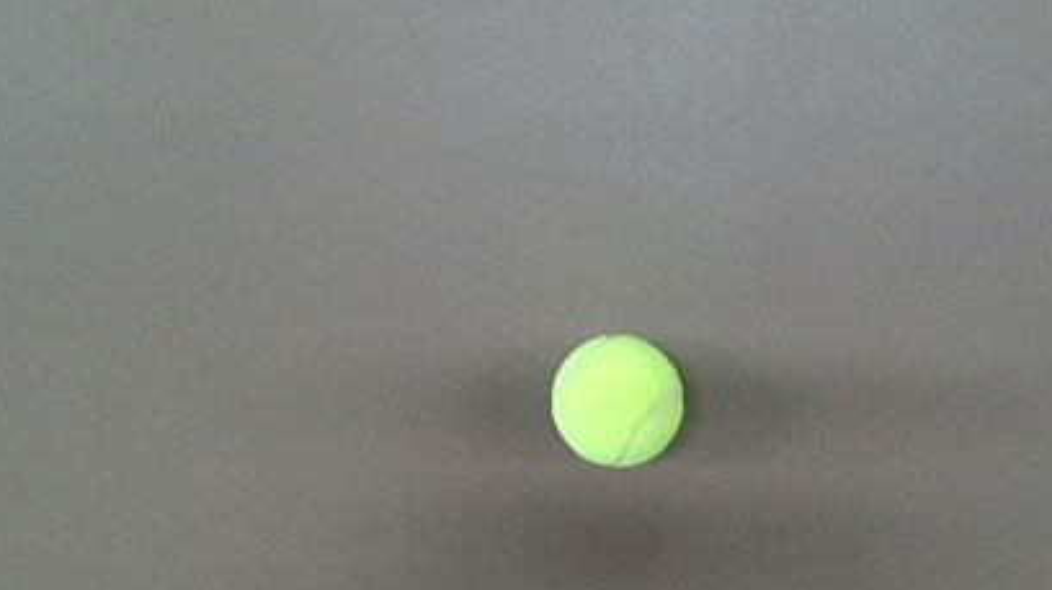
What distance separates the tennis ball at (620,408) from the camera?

48.2 cm

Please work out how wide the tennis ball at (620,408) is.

6.3 cm

